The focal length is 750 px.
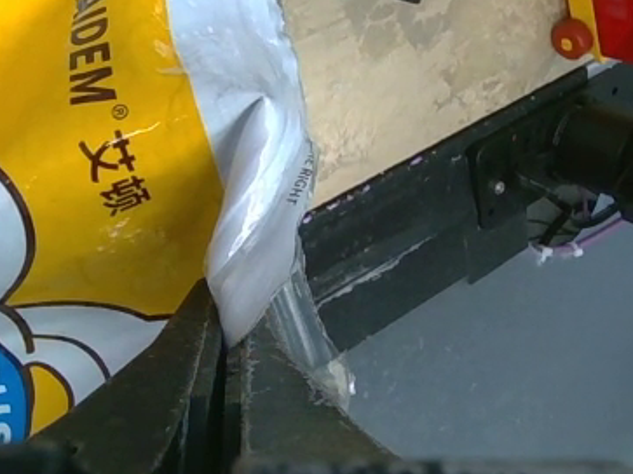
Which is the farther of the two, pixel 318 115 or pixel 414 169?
pixel 414 169

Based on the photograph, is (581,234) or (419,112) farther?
(581,234)

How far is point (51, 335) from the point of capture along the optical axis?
0.144 meters

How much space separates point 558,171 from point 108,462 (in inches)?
21.44

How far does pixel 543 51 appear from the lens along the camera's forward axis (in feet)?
1.787

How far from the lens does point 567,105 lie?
0.563 metres

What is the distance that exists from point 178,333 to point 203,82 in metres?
0.049

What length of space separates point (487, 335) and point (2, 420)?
20.33 inches

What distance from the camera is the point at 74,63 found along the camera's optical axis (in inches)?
5.45

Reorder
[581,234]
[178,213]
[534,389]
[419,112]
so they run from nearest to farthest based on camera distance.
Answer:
[178,213], [419,112], [581,234], [534,389]

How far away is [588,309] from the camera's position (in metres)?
0.703

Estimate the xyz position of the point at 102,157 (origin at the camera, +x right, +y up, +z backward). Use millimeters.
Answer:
(-40, 15, -137)

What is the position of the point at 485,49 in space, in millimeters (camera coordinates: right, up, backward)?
(115, 128, -509)

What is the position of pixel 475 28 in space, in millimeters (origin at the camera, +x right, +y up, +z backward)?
(105, 139, -495)

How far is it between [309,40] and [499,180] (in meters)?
0.201

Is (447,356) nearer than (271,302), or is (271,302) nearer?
(271,302)

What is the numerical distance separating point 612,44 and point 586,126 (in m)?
0.060

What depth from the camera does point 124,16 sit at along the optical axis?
137 millimetres

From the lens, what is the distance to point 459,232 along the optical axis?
1.815 feet

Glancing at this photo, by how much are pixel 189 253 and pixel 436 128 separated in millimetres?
385

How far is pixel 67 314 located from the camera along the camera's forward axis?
0.144 metres

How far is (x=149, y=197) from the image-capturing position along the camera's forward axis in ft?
0.457

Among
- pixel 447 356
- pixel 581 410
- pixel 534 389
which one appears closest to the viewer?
pixel 447 356
